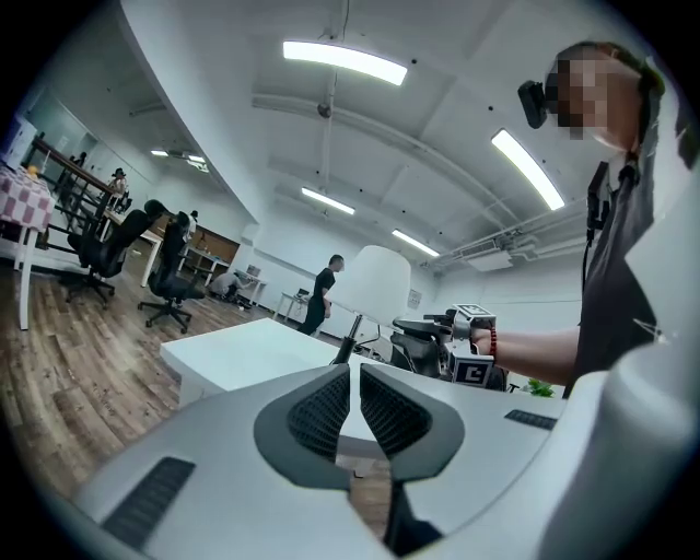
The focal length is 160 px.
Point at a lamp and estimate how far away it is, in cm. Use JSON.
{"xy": [376, 286], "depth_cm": 35.8}
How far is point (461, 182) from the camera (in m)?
2.23
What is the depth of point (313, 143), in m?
2.61
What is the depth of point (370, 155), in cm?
254.6
